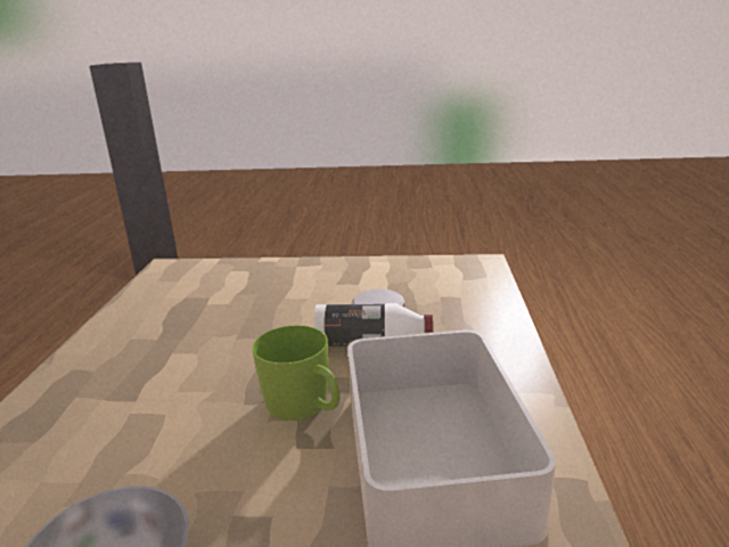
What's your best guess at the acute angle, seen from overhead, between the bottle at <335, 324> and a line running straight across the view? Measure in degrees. 3
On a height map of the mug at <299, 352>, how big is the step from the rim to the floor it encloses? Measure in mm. 77
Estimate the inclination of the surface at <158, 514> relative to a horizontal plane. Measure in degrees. 58
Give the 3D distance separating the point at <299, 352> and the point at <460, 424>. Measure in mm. 228
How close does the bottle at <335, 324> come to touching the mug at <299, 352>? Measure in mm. 70
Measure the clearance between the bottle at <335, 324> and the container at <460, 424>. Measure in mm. 89
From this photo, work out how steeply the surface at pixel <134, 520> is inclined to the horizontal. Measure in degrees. 51
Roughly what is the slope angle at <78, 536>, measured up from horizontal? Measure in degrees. 54
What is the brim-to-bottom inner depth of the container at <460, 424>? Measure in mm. 77
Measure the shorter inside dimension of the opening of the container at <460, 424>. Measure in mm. 159
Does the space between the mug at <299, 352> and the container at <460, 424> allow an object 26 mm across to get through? no
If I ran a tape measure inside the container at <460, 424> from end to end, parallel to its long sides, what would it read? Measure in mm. 243
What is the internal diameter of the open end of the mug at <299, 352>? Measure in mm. 88
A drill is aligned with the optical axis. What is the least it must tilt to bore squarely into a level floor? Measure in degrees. 66
